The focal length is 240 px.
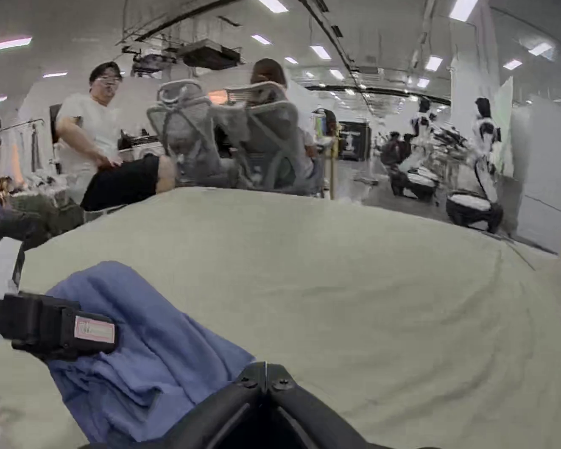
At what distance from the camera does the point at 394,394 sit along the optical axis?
0.684ft

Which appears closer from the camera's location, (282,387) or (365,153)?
(282,387)

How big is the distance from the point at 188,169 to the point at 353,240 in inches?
55.77

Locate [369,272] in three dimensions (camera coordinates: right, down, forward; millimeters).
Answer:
(182, 95, 465)

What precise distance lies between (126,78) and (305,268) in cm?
805.0

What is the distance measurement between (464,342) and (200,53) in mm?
7413

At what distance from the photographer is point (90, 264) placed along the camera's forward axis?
46.5 cm

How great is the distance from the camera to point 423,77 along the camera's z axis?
5.53 meters

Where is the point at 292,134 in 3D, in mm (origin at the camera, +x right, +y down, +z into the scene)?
(64, -473, 1214)

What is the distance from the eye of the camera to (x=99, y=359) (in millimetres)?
153

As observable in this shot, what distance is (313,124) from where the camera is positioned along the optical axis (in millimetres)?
1298

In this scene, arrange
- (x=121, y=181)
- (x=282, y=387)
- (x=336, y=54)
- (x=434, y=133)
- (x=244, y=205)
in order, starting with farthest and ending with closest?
(x=336, y=54) → (x=434, y=133) → (x=121, y=181) → (x=244, y=205) → (x=282, y=387)

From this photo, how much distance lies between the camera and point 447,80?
5.06 metres

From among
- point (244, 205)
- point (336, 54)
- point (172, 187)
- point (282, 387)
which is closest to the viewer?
point (282, 387)

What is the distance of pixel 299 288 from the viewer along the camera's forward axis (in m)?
0.41

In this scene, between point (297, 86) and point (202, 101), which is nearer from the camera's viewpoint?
point (202, 101)

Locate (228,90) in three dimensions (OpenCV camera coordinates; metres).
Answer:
(-0.267, -0.727, 1.164)

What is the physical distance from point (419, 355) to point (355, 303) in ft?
0.45

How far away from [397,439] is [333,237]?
502 mm

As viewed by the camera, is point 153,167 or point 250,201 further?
point 153,167

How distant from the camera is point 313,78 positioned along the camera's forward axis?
22.380 feet

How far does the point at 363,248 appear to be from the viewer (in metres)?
0.57

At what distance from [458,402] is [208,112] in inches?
62.75
